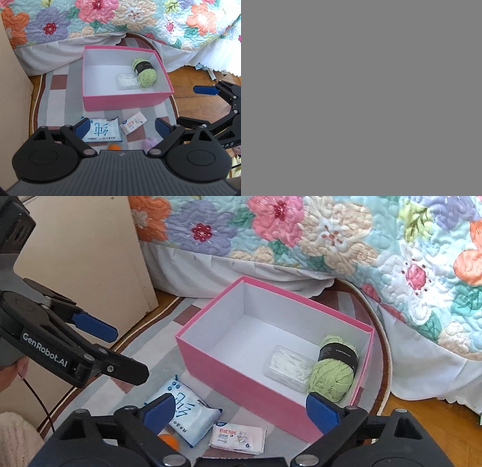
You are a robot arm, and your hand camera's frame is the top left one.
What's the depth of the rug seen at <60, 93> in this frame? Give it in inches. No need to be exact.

That's 14 inches.

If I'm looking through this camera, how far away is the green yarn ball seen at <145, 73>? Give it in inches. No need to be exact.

That's 16 inches.

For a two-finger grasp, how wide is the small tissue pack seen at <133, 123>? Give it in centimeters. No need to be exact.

Around 4 centimeters, I'd say.

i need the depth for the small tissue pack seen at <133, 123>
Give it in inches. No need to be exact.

It's roughly 14 inches from the lens.

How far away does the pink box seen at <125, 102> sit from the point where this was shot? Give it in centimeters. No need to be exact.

34 centimeters or so.

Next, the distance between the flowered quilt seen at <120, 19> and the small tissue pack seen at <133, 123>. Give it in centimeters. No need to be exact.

approx 36 centimeters

